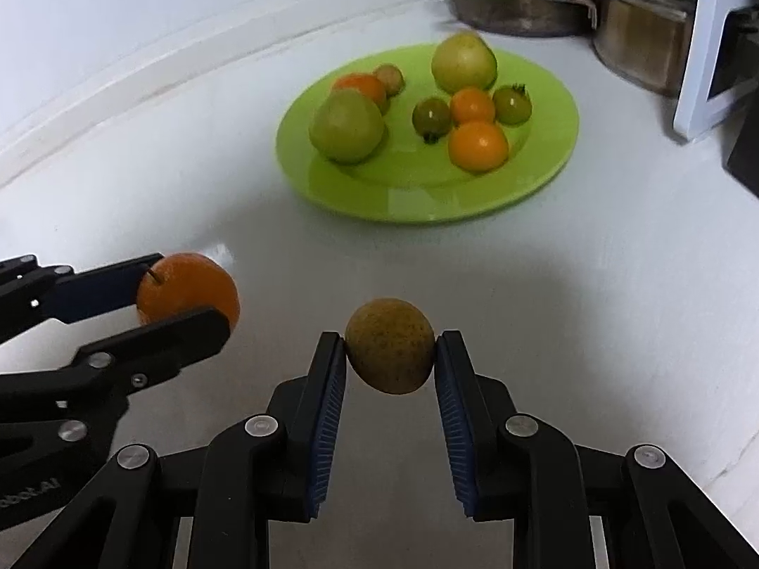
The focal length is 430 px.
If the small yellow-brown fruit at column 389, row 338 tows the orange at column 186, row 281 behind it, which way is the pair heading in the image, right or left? right
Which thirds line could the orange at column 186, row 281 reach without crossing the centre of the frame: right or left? left
